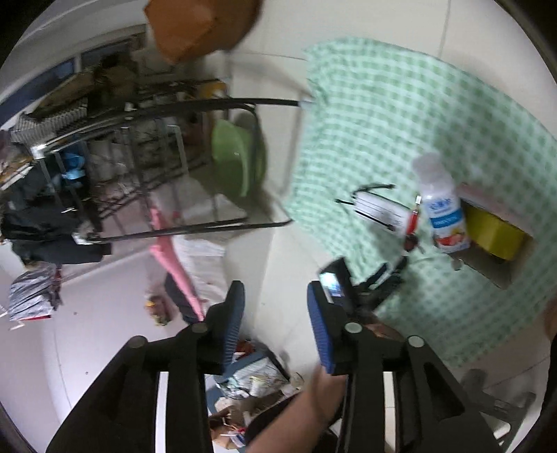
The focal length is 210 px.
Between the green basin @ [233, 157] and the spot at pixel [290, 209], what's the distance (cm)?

Around 40.5 centimetres.

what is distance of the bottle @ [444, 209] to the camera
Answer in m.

It's roughly 0.181 metres from the lens.

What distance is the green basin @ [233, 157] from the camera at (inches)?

Around 35.3 inches.

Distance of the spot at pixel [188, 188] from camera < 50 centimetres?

no

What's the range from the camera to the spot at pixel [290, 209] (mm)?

Looks like 689 millimetres.

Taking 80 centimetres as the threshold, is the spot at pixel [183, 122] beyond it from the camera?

yes

